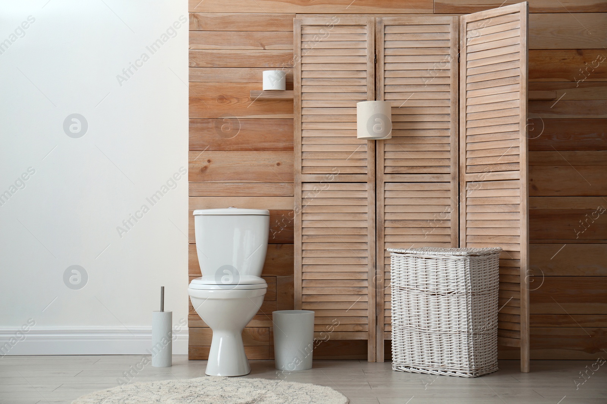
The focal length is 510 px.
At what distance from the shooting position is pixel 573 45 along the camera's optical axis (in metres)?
2.64

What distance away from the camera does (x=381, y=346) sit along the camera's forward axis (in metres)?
2.50

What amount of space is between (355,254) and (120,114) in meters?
1.48

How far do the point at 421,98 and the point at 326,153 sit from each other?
1.80ft

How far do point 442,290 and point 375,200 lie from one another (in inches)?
21.9

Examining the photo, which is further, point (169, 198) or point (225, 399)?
point (169, 198)

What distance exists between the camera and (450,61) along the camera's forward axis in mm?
2520

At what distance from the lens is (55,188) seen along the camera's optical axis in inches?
108

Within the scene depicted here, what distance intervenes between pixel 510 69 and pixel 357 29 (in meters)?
0.76

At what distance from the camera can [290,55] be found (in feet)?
8.72

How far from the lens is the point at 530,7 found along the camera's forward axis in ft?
8.71

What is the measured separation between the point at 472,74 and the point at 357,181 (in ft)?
2.51

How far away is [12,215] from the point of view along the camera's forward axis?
2.73m

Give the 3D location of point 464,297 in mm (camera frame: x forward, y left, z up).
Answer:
(2213, -705, -420)

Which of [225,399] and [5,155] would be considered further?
[5,155]

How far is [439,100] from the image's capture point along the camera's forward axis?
8.29ft

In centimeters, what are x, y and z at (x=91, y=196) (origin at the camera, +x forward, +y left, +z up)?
(275, 115, 3)

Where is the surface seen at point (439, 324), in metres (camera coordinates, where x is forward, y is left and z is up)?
(2.25, -0.61, -0.55)

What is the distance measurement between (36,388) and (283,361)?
1.04 meters

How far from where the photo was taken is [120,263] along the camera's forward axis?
2.74 metres
